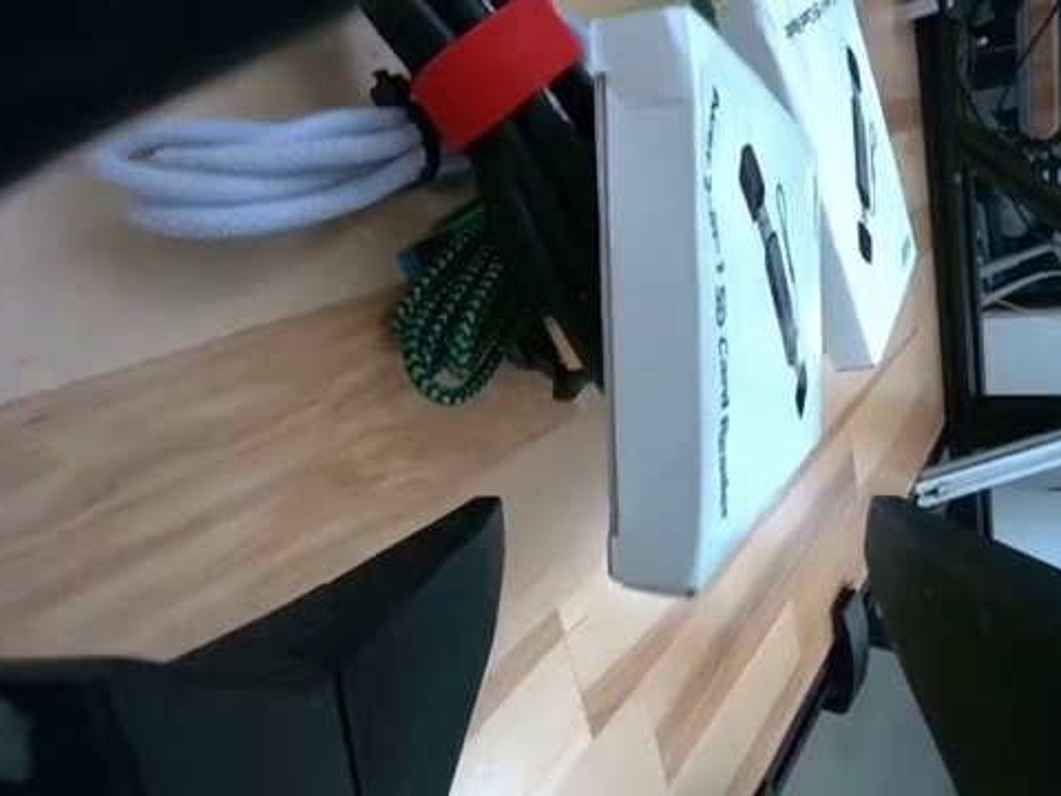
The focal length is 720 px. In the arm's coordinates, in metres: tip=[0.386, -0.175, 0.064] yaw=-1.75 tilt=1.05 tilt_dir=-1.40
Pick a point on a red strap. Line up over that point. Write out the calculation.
Red strap: at (496, 65)
Where the gripper would land: (671, 527)
Error right in the picture ≈ -0.006 m
Error up in the picture ≈ 0.076 m
Picture right, in the arm's axes = (cos(yaw), sin(yaw)) = (cos(-1.75), sin(-1.75)) = (-0.178, -0.984)
Picture up, in the arm's axes = (-sin(yaw), cos(yaw)) = (0.984, -0.178)
Move = error right × picture right + error up × picture up = -0.006 × (-0.178, -0.984) + 0.076 × (0.984, -0.178) = (0.076, -0.008) m
Goal = tip + move = (0.386, -0.175) + (0.076, -0.008) = (0.462, -0.183) m
Distance to move = √(0.076² + (-0.008)²) = 0.076 m
Lined up to begin with (within 0.02 m)? 0.076 ≥ 0.02, so no
